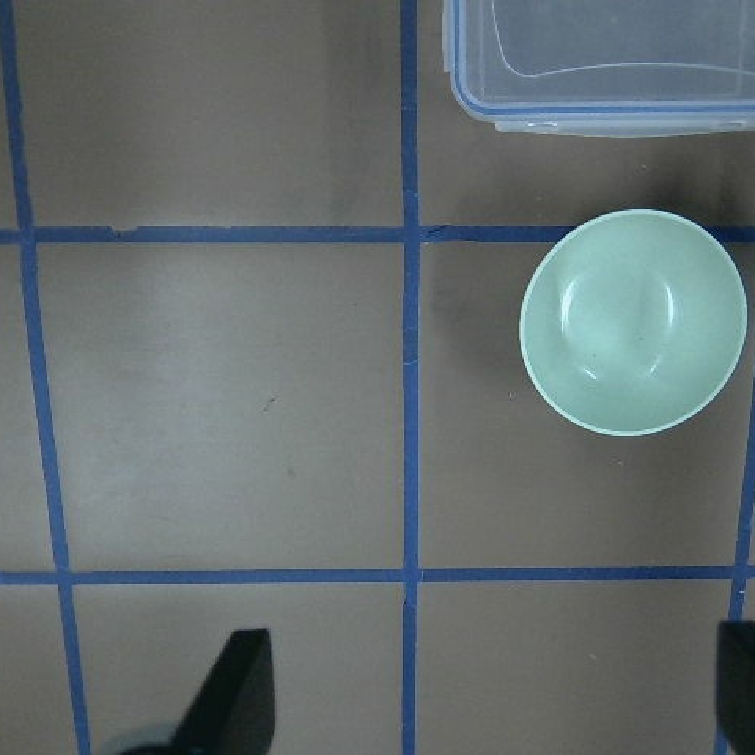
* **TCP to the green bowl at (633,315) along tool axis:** 32.9cm
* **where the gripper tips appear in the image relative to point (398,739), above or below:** above
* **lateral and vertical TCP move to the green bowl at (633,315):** 11.6cm right, 6.3cm up
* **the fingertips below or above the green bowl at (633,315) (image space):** below
